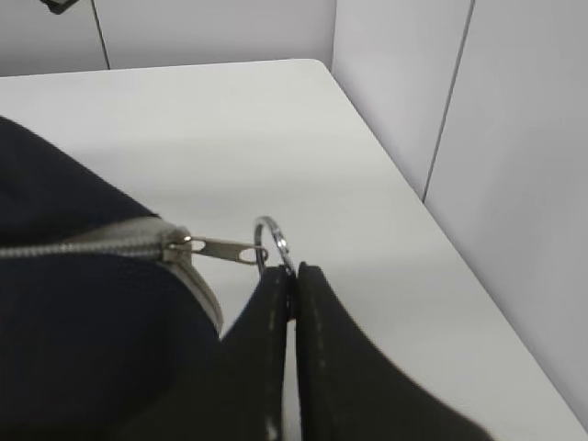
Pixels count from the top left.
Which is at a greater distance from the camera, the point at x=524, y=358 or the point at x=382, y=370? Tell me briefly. I think the point at x=524, y=358.
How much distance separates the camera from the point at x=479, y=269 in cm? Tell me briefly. Maybe 39 cm.
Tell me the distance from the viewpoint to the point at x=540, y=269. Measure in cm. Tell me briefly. Depth: 31 cm.
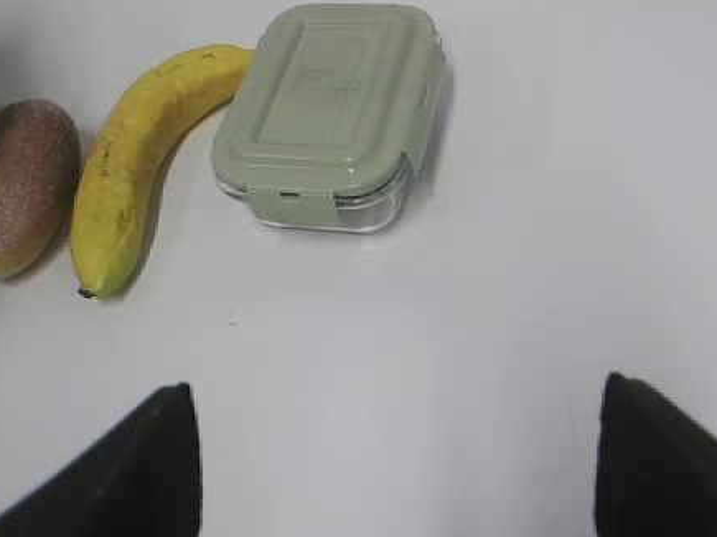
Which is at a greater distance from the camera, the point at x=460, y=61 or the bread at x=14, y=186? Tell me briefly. I think the point at x=460, y=61.
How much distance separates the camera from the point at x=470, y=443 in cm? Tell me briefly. Maybe 36 cm.
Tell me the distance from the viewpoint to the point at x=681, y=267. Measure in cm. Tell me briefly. Depth: 39 cm.
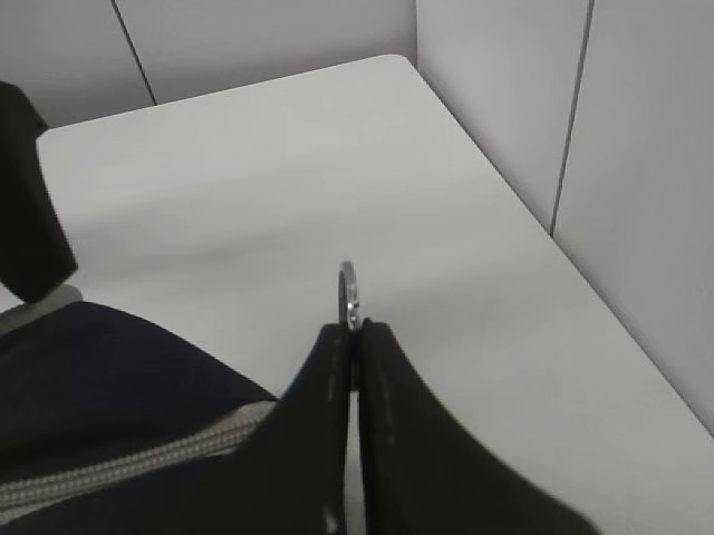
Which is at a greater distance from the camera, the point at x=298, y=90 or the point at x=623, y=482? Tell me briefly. I think the point at x=298, y=90.
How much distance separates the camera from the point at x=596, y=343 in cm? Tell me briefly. Maybe 38 cm.
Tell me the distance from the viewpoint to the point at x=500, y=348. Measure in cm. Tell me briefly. Depth: 39 cm.
